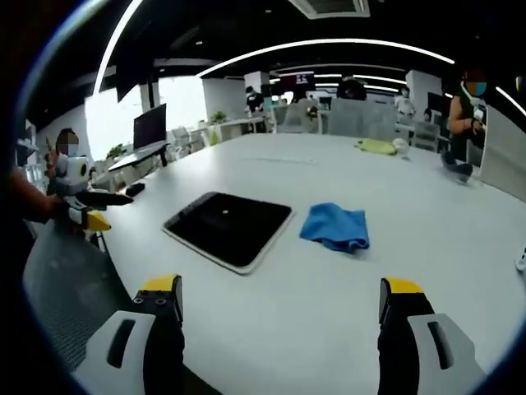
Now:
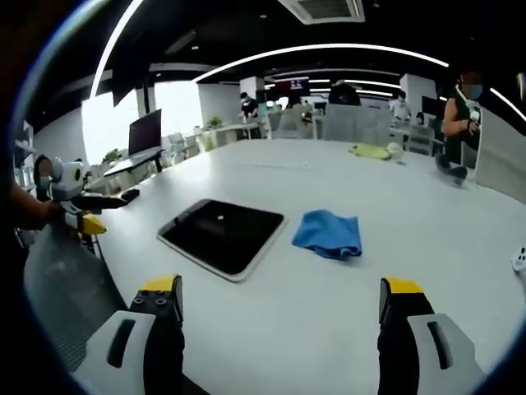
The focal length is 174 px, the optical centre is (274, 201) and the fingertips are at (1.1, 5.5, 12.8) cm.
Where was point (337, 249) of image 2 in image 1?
[345, 242]
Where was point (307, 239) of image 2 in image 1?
[314, 232]
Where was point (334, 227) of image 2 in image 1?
[342, 220]
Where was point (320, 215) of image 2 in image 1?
[327, 208]
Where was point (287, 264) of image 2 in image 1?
[293, 257]
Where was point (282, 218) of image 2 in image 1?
[290, 210]
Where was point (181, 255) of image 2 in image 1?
[186, 247]
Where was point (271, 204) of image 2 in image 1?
[278, 197]
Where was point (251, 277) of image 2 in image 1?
[257, 270]
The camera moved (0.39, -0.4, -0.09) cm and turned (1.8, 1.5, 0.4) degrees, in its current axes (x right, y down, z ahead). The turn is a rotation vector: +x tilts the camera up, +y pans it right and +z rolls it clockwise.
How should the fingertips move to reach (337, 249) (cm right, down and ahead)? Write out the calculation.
Match in image 1: (345, 242)
Lens distortion: small
With the camera's turn undone = (345, 242) rotated by (-1.8, -1.5, -0.4) degrees = (341, 247)
Disparity in x = 341 − 337 = 4 px, too small to triangulate
Depth ≈ 21.9 cm
Right of the camera ≈ 8.6 cm
Down from the camera ≈ 6.6 cm
From the fingertips = (right, down, depth) − fingertips = (8.6, 6.6, 21.9) − (1.1, 5.5, 12.8) = (7.5, 1.1, 9.1) cm
Is that point where the fingertips would close? no
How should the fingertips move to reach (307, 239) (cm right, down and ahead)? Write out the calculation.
Match in image 1: (314, 232)
Lens distortion: small
With the camera's turn undone = (314, 232) rotated by (-1.8, -1.5, -0.4) degrees = (310, 237)
Disparity in x = 310 − 307 = 3 px, too small to triangulate
Depth ≈ 25.7 cm
Right of the camera ≈ 5.1 cm
Down from the camera ≈ 5.8 cm
From the fingertips = (right, down, depth) − fingertips = (5.1, 5.8, 25.7) − (1.1, 5.5, 12.8) = (4.0, 0.3, 12.9) cm
Is that point where the fingertips would close? no
